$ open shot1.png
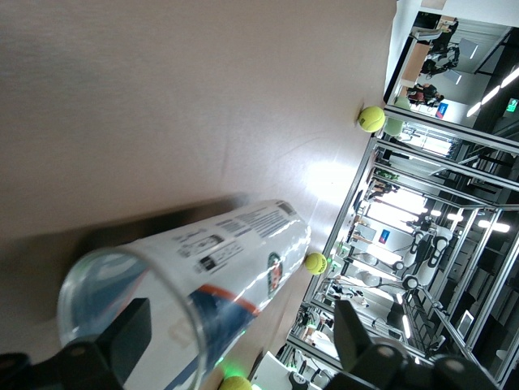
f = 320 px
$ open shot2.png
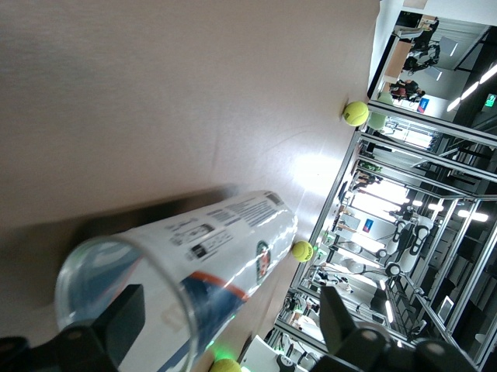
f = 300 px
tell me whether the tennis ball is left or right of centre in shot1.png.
Right
